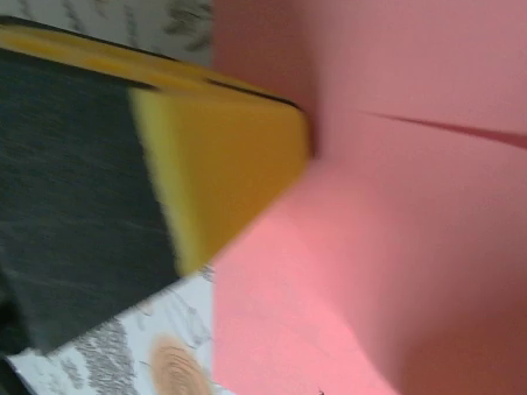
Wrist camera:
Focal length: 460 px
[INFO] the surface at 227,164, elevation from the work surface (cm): 2.9
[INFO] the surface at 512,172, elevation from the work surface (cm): 0.0
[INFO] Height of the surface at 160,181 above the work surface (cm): 4.2
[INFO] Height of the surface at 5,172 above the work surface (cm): 6.0
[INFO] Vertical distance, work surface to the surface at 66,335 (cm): 5.4
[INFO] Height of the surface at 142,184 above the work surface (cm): 4.4
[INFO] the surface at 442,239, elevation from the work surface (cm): 0.0
